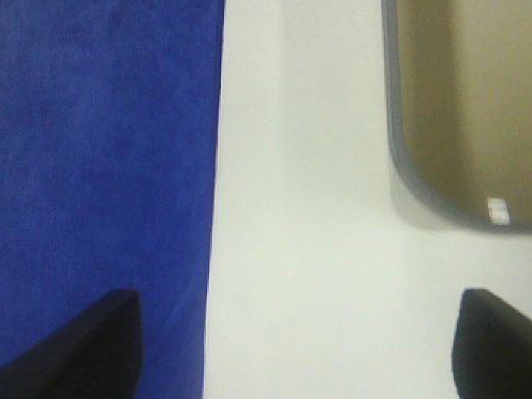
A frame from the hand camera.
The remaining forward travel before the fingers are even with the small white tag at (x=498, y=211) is 29cm.
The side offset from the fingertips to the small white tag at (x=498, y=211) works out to 17cm to the right.
